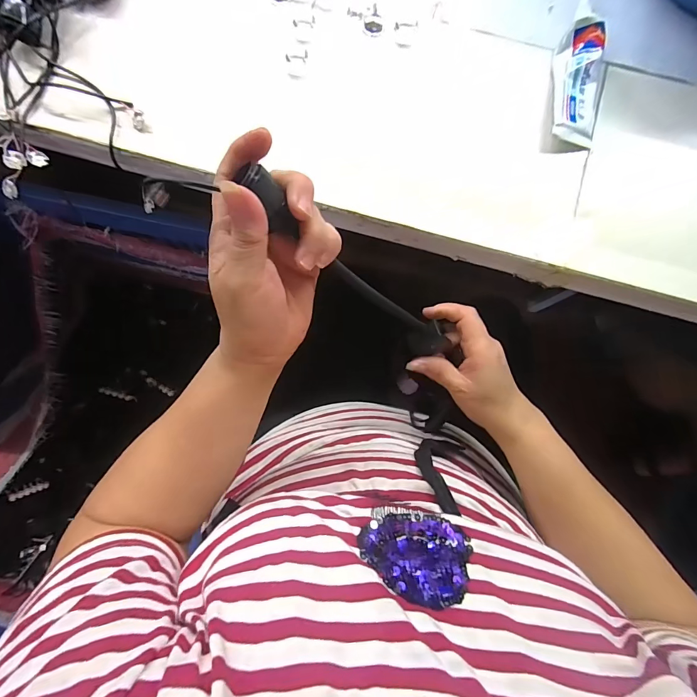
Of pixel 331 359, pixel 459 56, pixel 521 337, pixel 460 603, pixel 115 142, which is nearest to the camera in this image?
pixel 460 603

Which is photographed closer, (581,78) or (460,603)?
(460,603)

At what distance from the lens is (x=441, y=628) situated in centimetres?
19.6

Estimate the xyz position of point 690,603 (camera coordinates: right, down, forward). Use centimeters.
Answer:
(26.6, 19.9, 30.0)

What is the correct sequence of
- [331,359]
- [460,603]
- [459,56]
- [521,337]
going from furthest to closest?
[521,337] → [331,359] → [459,56] → [460,603]

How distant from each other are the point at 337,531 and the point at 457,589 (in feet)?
0.250

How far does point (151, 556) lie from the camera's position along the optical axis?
0.737ft

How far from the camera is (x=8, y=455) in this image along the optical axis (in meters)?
0.732

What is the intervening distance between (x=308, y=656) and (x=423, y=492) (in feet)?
0.494

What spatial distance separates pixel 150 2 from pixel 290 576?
502mm

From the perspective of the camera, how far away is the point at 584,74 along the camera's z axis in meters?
0.313

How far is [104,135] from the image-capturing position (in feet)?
0.992

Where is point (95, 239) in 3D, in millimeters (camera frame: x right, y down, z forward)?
(-453, -194, 612)

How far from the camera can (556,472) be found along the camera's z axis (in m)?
0.324

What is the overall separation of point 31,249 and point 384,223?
742 mm

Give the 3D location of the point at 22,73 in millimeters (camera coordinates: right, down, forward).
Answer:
(-304, -257, 313)

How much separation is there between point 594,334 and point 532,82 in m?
0.916

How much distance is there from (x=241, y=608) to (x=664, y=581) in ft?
1.117

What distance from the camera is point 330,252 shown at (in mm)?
224

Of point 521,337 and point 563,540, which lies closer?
point 563,540

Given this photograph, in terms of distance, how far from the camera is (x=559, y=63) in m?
0.321

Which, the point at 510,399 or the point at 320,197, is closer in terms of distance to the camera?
the point at 510,399

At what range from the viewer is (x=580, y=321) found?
1084mm
